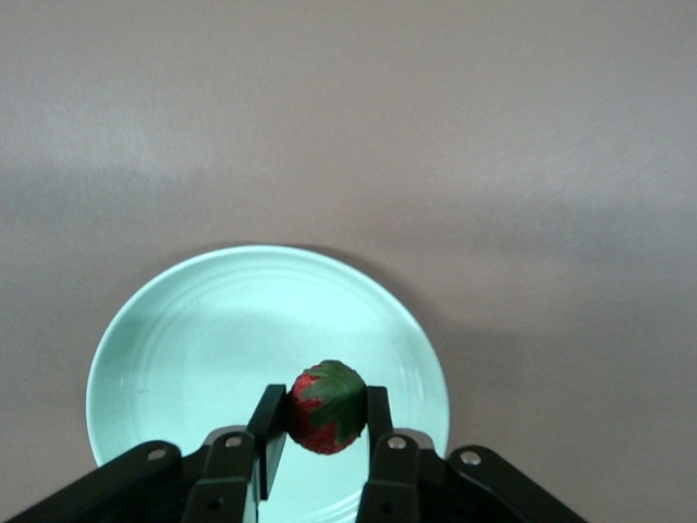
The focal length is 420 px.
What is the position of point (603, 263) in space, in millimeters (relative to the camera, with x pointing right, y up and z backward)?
(145, 2, -241)

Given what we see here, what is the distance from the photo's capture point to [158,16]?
0.217 meters

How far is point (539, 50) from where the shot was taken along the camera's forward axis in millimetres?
220

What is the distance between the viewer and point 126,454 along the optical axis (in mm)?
109

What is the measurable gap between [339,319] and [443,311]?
0.061 m

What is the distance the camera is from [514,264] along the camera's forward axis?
0.790ft

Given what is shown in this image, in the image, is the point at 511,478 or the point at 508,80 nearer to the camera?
the point at 511,478

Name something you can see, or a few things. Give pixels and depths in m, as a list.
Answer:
- strawberry [327, 405]: 0.143 m

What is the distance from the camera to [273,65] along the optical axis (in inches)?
8.72

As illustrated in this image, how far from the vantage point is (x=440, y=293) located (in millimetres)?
243

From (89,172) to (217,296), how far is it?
9.8cm

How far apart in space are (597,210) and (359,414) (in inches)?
7.09

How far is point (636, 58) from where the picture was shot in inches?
8.70

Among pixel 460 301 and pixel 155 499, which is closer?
pixel 155 499

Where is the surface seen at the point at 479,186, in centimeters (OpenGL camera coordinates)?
(7.1, 4.4, -23.3)

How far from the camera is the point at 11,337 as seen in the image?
249 mm

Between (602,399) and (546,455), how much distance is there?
0.050 meters
